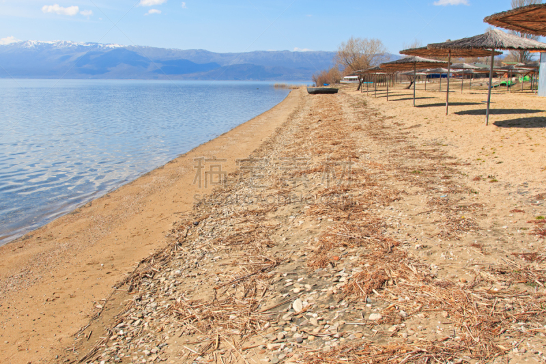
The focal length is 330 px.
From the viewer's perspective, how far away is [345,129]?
52.5 feet

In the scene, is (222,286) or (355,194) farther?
(355,194)

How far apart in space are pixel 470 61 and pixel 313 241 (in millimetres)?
86455

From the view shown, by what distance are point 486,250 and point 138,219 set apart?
21.3 ft

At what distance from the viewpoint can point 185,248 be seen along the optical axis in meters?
5.38

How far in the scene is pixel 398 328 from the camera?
9.76 feet

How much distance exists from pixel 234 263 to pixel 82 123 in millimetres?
26863

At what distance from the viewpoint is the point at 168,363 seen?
295 centimetres

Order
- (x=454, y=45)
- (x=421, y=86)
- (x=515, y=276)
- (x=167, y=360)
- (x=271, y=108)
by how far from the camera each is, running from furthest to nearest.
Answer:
(x=421, y=86), (x=271, y=108), (x=454, y=45), (x=515, y=276), (x=167, y=360)

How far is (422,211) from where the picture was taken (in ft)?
18.1

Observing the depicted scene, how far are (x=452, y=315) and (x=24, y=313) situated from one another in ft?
16.3

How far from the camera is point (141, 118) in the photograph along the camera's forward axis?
29.9 m

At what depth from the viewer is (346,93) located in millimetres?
45719

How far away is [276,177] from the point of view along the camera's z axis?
8914mm

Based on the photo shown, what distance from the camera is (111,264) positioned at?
5.31 metres

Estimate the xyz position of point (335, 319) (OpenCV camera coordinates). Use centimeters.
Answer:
(61, 133, 321)

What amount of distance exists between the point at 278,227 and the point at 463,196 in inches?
136

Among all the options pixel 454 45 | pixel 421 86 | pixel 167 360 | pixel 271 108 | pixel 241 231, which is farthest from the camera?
pixel 421 86

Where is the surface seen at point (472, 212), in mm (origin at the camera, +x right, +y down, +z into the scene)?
(3191, 480, 5285)

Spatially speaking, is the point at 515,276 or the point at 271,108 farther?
the point at 271,108

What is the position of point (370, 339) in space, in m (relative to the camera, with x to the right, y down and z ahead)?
(0.85, 1.36, 2.87)

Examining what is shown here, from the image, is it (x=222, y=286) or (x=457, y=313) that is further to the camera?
(x=222, y=286)

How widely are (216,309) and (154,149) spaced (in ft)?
46.4
